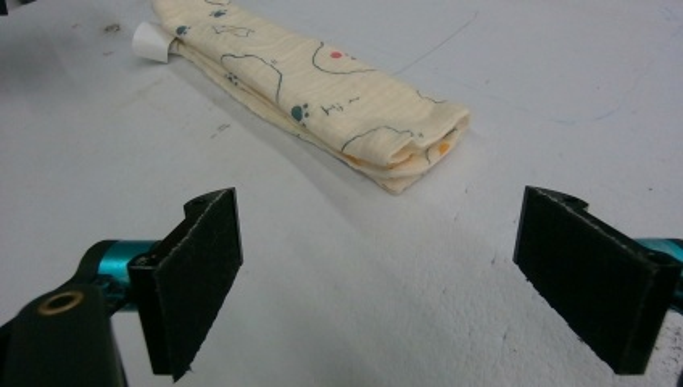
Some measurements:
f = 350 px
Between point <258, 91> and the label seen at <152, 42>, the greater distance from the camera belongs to the label seen at <152, 42>.
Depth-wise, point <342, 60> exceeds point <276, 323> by 7.9 cm.
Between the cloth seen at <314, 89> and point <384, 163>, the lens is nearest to point <384, 163>.
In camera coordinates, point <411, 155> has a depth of 18.4 cm.
